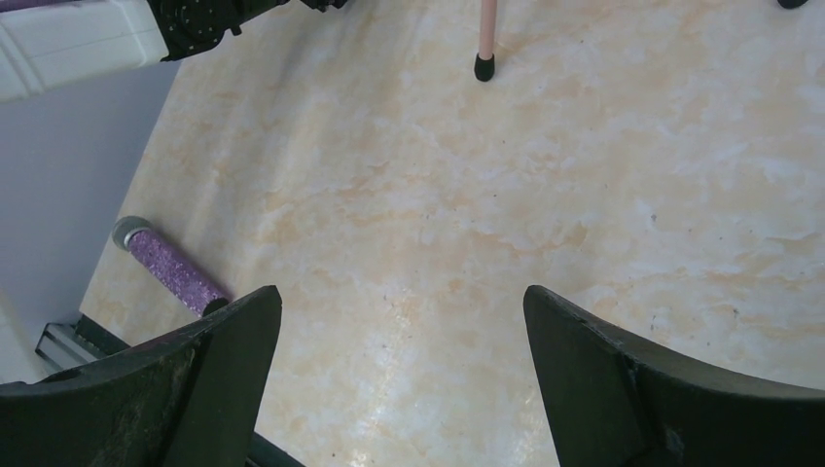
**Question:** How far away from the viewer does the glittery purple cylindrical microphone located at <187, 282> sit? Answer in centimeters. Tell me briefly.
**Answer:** Depth: 49.4 cm.

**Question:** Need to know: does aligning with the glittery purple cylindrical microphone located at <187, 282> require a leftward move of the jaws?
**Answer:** Yep.

